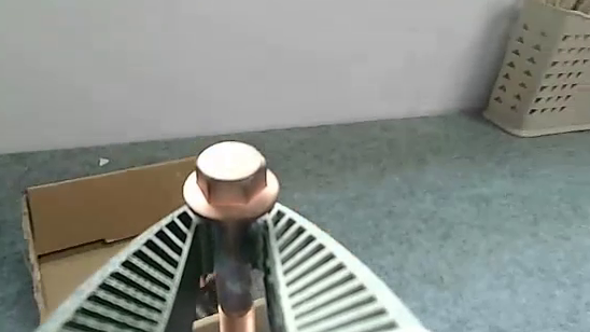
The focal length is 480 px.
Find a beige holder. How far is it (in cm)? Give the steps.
Position in the image: (541, 97)
Edges: (532, 136), (574, 11)
Size in pixels = √((574 − 532)² + (136 − 11)²) = 132 px
Physical size ≈ 15.9 cm
Distance = focal length × physical size ÷ size in pixels = 480 × 15.9 ÷ 132 = 57.8 cm
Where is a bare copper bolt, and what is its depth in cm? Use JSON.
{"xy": [232, 189], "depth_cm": 11.3}
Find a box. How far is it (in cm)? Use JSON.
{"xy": [79, 221], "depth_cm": 35.9}
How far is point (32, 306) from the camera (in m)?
0.320
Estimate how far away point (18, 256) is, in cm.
35.7
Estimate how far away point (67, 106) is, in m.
0.472
